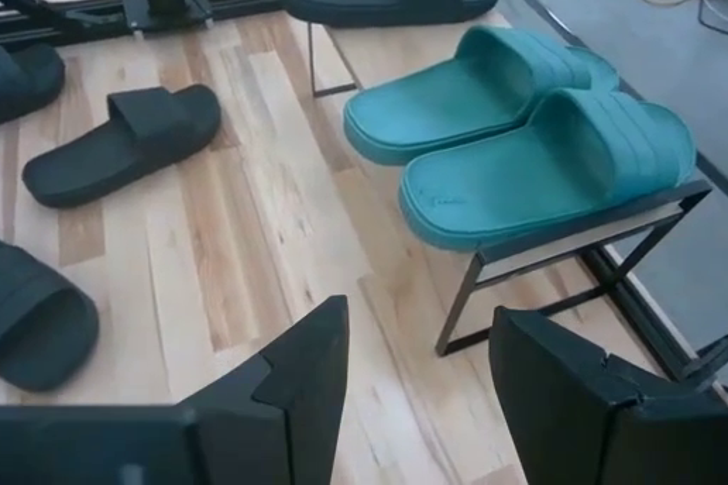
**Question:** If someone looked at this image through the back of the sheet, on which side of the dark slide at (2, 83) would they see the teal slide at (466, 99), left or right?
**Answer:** left

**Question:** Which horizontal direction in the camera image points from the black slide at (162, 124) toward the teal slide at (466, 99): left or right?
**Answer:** right

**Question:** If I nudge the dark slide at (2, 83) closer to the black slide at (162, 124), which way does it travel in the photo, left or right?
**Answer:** right

